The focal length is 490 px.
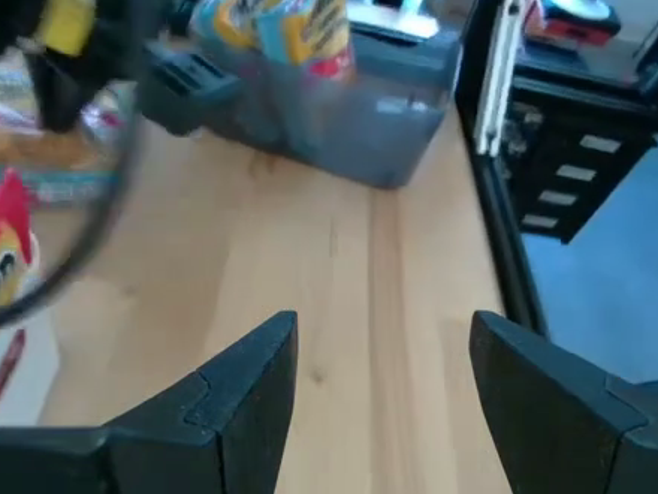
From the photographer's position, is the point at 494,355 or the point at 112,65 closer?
the point at 494,355

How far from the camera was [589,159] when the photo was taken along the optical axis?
0.560m

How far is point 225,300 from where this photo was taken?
0.296 m

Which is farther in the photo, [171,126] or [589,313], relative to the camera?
[589,313]

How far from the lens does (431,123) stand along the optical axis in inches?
13.39

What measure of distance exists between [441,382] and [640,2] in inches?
126.14

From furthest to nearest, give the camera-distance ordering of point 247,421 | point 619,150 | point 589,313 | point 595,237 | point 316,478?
point 595,237 > point 589,313 > point 619,150 > point 316,478 > point 247,421

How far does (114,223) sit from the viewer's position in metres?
0.314

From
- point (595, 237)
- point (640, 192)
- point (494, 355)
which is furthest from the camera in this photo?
point (640, 192)

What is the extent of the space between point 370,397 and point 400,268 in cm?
10.1

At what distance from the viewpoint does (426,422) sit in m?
0.270

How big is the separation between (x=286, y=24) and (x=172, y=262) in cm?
18.0

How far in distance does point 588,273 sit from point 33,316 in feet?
5.428

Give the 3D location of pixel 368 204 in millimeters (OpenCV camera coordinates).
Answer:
(31, -33, 378)

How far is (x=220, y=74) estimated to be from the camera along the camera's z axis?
28.1 centimetres

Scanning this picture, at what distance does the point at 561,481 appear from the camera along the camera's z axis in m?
0.070

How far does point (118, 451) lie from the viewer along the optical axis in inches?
1.45

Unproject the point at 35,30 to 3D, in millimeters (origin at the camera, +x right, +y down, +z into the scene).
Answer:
(-127, -94, 209)

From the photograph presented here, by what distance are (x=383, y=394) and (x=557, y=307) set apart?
131.5 cm

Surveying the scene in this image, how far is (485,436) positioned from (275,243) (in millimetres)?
177

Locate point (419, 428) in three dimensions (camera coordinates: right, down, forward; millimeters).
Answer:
(50, 101, 267)

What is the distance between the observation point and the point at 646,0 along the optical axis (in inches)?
102.93

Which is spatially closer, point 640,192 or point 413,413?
point 413,413
